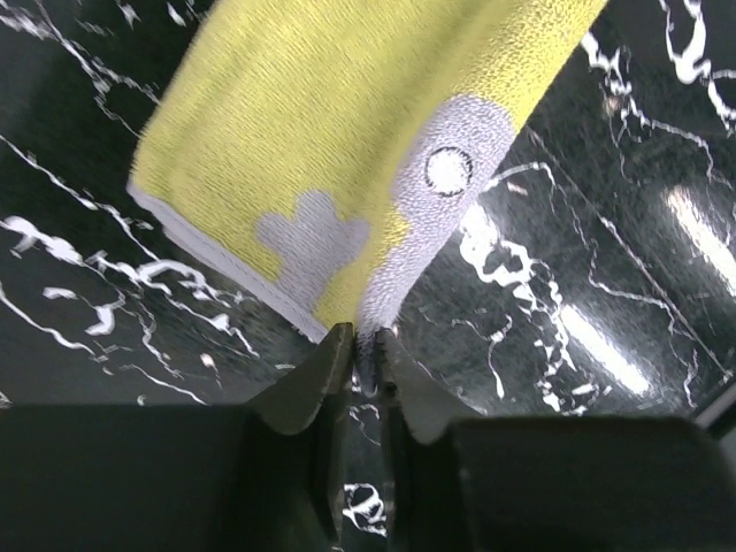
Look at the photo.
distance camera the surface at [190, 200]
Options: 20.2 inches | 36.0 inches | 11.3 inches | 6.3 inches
6.3 inches
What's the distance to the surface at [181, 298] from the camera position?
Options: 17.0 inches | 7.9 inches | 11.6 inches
7.9 inches
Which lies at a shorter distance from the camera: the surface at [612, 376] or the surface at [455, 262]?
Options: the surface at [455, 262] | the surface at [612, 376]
the surface at [455, 262]
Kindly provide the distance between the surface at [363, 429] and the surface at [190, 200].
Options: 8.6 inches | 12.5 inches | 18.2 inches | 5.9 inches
5.9 inches
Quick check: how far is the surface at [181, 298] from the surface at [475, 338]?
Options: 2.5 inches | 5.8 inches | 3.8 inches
5.8 inches
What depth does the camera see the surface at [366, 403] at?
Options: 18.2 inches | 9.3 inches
9.3 inches
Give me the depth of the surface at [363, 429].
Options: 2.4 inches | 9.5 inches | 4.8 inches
9.5 inches
